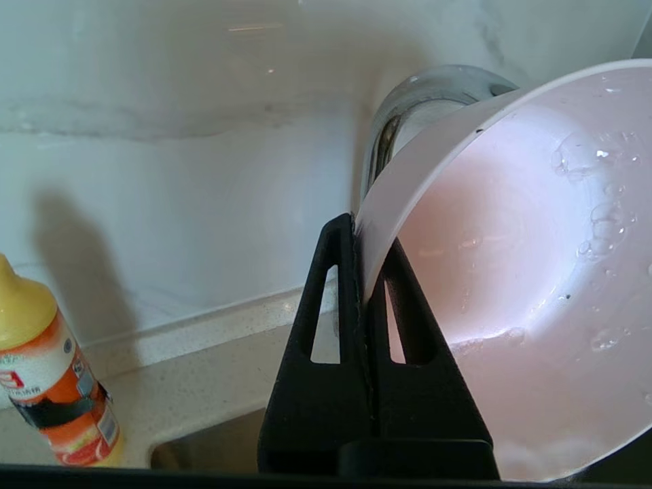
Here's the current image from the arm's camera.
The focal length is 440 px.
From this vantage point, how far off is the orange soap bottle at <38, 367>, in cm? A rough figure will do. 30
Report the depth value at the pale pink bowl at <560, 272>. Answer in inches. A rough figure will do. 7
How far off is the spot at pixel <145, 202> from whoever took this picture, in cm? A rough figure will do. 40
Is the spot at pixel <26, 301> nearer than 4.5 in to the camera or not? no
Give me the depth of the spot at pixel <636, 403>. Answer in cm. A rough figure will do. 15
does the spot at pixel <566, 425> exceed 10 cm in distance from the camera yes
